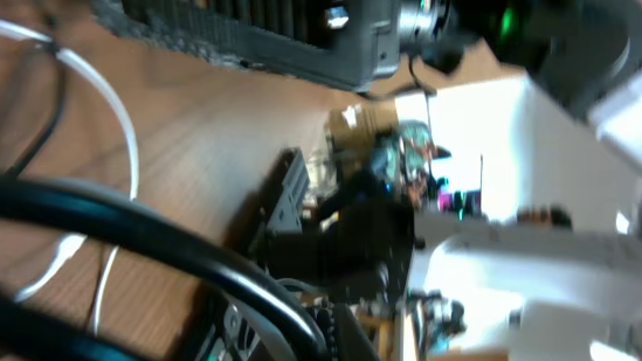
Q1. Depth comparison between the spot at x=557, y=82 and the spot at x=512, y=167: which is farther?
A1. The spot at x=512, y=167

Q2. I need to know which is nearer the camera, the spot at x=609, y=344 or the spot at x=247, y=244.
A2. The spot at x=247, y=244

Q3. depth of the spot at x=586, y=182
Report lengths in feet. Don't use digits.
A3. Twelve feet

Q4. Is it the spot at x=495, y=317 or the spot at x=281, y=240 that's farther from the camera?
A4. The spot at x=495, y=317

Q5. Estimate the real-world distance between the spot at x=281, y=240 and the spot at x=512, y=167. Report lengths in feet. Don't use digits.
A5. Twelve feet

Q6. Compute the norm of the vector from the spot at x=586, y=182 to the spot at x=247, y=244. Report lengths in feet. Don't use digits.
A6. Thirteen feet

